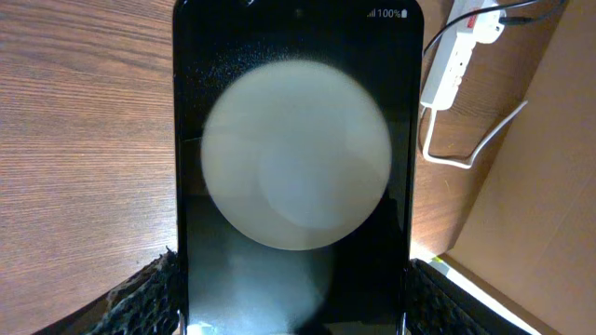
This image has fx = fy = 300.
Tell me how far into the scene point <399, 234> sits, measured from the camera. Report lengths in centimeters. A rough figure will do.

9

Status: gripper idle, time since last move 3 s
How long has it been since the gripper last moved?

3 s

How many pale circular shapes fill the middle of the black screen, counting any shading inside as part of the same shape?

There is one large pale circle.

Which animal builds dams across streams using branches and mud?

The beaver

Tell me the distance between the camera and the phone located at <298, 167>. Report lengths in centimeters. A rough figure will do.

9

i need the depth for point <376, 194>
Report lengths in centimeters. A rough figure will do.

9

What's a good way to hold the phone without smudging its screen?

Grip it gently by its side edges.

What's the distance from my viewpoint to the socket located at <454, 60> in centimeters? A rough figure will do.

44

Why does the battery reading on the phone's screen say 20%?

It doesn't say 20%; the reading at the top of the screen is 100%.

